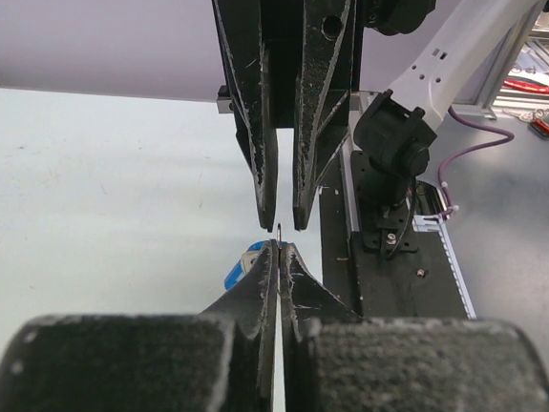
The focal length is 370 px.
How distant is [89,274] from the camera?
42.9 cm

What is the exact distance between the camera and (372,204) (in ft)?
1.667

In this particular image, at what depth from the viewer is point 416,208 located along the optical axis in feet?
1.735

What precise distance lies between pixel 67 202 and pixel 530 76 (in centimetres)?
99.2

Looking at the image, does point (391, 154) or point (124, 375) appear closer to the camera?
point (124, 375)

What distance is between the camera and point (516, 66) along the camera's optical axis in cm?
89.2

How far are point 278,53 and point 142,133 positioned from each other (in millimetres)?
507

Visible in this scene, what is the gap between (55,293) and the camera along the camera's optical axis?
41.0cm

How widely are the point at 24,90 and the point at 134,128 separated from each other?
319 mm

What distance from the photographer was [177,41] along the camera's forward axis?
0.688m

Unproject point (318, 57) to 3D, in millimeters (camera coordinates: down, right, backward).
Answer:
(-59, 18, -148)

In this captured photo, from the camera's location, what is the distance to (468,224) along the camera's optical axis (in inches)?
20.11

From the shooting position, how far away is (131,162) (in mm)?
568

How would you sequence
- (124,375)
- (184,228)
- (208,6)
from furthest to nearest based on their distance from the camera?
(208,6) > (184,228) > (124,375)

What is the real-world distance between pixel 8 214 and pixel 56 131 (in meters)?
0.185

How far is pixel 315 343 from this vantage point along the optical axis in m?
0.034

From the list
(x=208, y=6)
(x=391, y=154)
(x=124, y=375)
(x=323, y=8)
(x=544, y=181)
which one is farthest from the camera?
(x=208, y=6)

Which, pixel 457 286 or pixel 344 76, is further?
pixel 457 286

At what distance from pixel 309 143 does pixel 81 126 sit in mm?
592

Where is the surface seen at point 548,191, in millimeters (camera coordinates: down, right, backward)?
(-23, 427, -566)

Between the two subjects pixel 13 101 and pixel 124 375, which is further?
pixel 13 101

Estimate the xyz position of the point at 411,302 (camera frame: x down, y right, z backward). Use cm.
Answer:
(11.0, 15.6, -41.7)

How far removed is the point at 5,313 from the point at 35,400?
456mm
